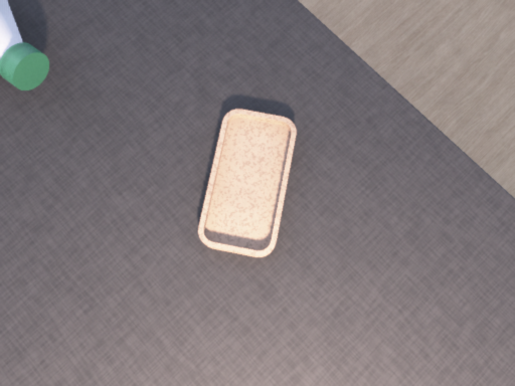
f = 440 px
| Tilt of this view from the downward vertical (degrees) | 13° |
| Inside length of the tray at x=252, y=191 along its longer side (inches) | 4 inches |
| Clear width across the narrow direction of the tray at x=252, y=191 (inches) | 2 inches |
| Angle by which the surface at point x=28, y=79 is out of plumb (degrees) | 0° |
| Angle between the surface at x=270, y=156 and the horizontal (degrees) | 0° |
